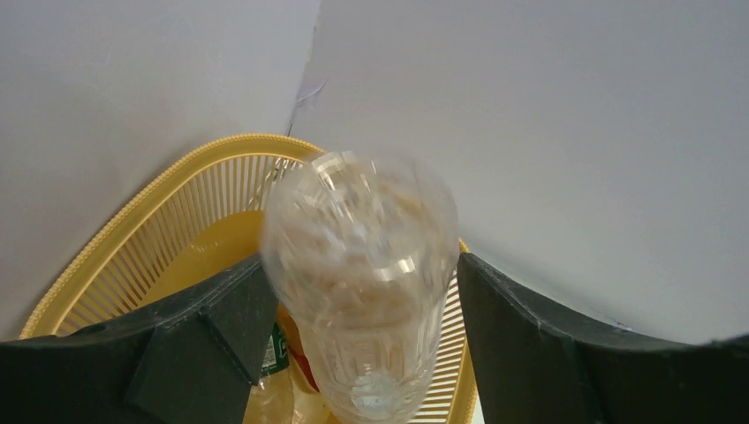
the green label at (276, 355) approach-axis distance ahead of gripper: 0.062 metres
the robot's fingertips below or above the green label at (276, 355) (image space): above
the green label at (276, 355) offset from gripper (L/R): 0.108 metres left
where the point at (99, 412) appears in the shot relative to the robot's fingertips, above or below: below
